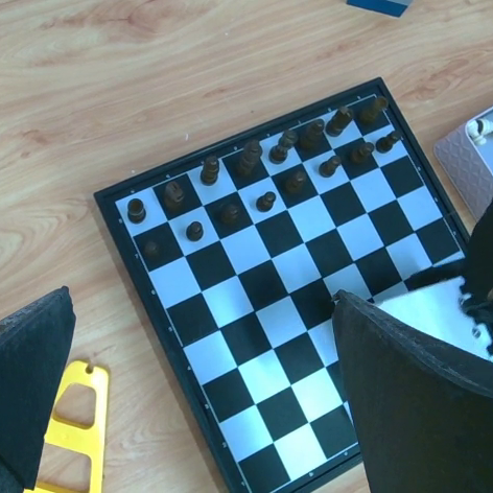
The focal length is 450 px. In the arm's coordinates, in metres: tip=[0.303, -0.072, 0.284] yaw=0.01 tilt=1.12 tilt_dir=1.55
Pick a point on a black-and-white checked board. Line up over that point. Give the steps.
Black-and-white checked board: at (237, 288)
Spot straight below the gripper: (180, 330)
Error right in the image ≈ 0.050 m
Error up in the image ≈ 0.037 m
Image right, in the arm's axes = (cos(yaw), sin(yaw)) = (cos(0.01), sin(0.01)) = (1.000, 0.010)
Image up, in the arm's axes = (-sin(yaw), cos(yaw)) = (-0.010, 1.000)
Move = error right × image right + error up × image up = 0.050 × (1.000, 0.010) + 0.037 × (-0.010, 1.000) = (0.050, 0.037) m
Target = tip + move = (0.303, -0.072) + (0.050, 0.037) = (0.353, -0.035) m
Distance to move = √(0.050² + 0.037²) = 0.062 m
Lined up to begin with (within 0.02 m)? 0.062 ≥ 0.02, so no
